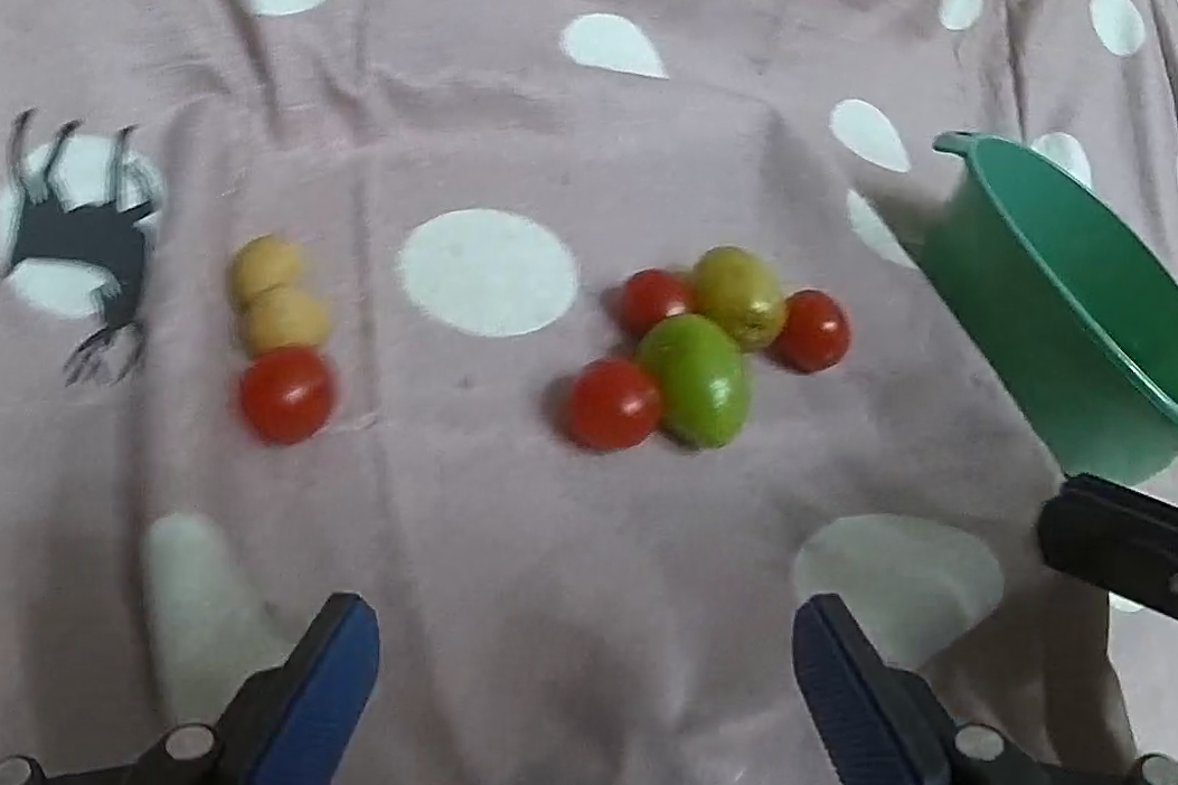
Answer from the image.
the red tomato at (286, 389) or the red fruit at (814, 339) farther away ... red fruit
the green bowl distance from viewpoint (cm) ... 21.4
length of the green fruit at (696, 365) (cm) ... 4.4
